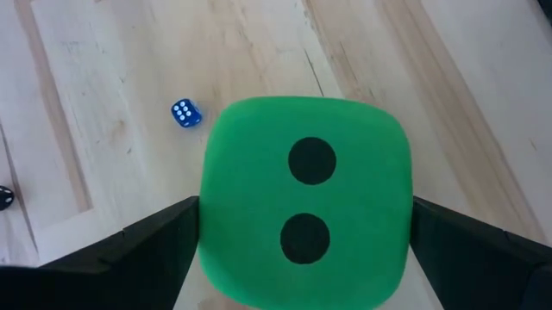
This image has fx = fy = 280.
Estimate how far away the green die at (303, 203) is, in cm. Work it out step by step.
Actual size ~ 7.6 cm
Endpoints: (200, 202), (411, 205)
Size in pixels = sqrt((411 - 200)**2 + (205 - 202)**2) = 211 px
Distance = focal length * actual size / size in pixels = 280 * 7.6 / 211 = 10.1 cm
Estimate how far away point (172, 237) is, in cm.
8.2
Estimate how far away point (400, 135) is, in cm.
10.3
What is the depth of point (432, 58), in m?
0.180
